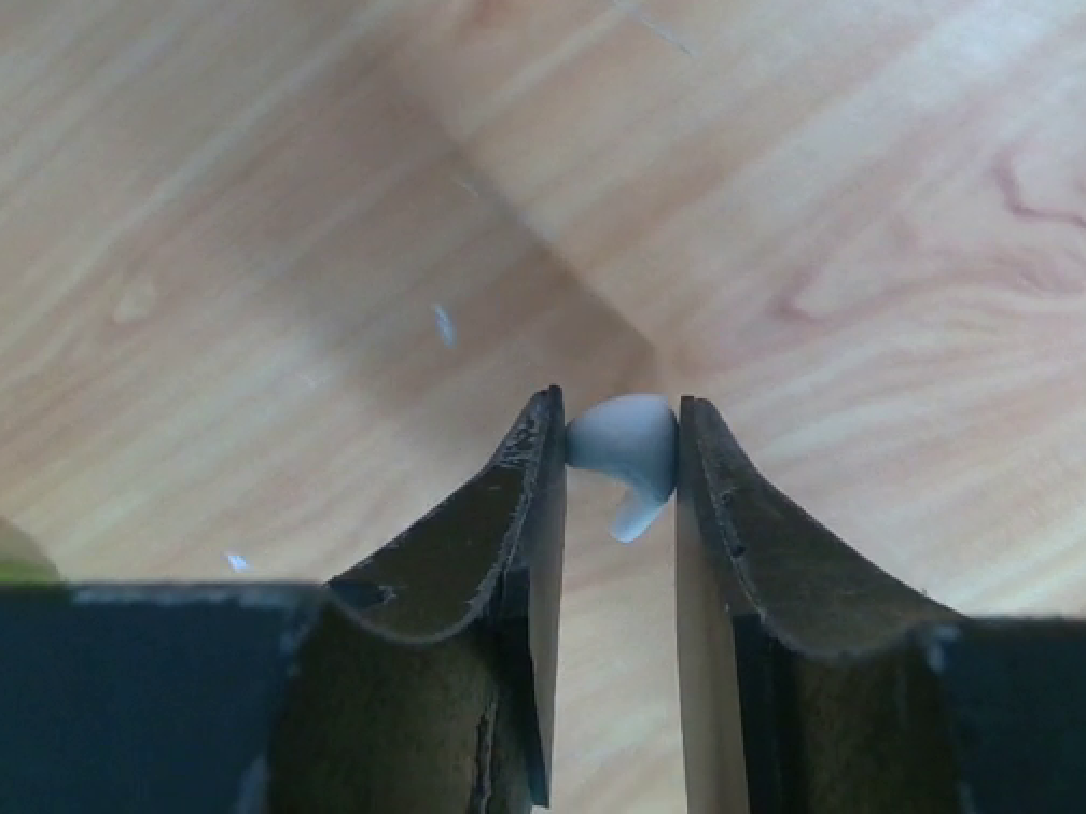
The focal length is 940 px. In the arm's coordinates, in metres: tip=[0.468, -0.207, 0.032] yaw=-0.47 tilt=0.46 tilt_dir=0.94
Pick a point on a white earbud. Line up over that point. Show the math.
White earbud: pixel (625, 451)
Where the gripper would land: (624, 414)
Error right in the picture ≈ 0.000 m
Error up in the picture ≈ 0.001 m
Picture right, in the arm's axes = (cos(yaw), sin(yaw)) = (cos(-0.47), sin(-0.47)) = (0.892, -0.453)
Picture up, in the arm's axes = (-sin(yaw), cos(yaw)) = (0.453, 0.892)
Move = error right × picture right + error up × picture up = 0.000 × (0.892, -0.453) + 0.001 × (0.453, 0.892) = (0.000, 0.001) m
Goal = tip + move = (0.468, -0.207) + (0.000, 0.001) = (0.468, -0.206) m
Length of the move = √(0.000² + 0.001²) = 0.001 m
Lined up before moving (within 0.02 m)? 0.001 < 0.02, so yes
